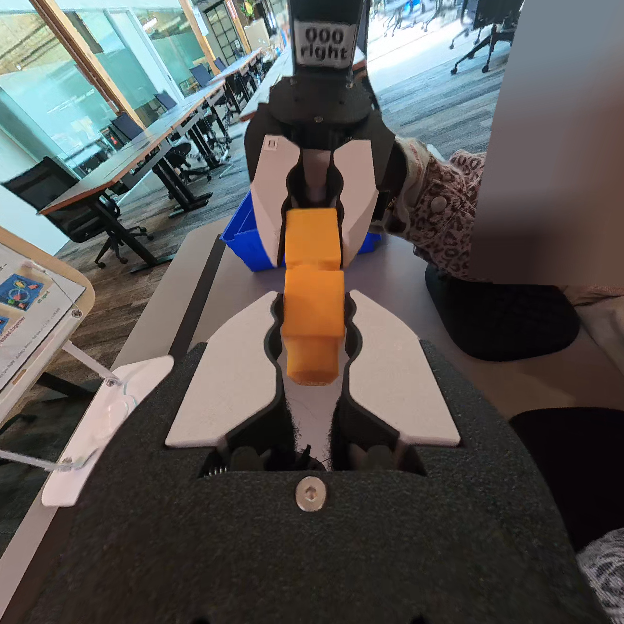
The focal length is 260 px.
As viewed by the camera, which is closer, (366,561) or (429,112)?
(366,561)

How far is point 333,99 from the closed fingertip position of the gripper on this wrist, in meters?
0.146

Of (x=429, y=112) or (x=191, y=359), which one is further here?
(x=429, y=112)

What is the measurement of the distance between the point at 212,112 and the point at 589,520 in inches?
211.04

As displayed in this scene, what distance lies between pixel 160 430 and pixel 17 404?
15.77 inches

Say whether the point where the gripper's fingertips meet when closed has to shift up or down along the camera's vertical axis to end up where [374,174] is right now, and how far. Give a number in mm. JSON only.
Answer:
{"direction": "up", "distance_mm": 80}

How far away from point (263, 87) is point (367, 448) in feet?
8.633

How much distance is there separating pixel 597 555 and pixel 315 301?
10.28 inches

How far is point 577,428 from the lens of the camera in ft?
0.733

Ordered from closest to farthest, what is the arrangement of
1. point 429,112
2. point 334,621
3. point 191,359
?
1. point 334,621
2. point 191,359
3. point 429,112

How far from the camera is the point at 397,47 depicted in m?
4.558

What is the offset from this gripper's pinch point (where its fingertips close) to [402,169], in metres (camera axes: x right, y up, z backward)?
(0.087, 0.128, -0.108)

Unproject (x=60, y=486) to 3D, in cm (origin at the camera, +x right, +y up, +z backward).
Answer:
(-37.4, -25.9, -38.9)

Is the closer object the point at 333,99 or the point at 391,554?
the point at 391,554

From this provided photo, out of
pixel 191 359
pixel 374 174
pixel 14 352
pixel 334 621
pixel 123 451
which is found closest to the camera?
pixel 334 621

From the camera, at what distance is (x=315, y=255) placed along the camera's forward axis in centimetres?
14.2

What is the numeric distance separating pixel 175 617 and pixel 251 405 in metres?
0.038

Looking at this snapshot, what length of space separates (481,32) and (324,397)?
511.4 centimetres

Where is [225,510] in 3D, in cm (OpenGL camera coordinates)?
(-1.6, -3.6, -4.8)

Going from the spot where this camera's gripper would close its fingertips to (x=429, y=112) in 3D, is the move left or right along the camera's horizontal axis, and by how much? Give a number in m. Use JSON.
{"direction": "right", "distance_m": 1.121}

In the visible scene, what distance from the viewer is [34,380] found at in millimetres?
318

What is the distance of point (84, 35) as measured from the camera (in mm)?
4227

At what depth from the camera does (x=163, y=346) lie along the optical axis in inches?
20.56

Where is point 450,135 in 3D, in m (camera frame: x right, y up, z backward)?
(1.111, 1.415, -2.093)

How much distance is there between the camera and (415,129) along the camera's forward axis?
7.771 feet

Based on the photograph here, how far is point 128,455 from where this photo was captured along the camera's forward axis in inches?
2.37

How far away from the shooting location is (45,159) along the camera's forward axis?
217.2 centimetres
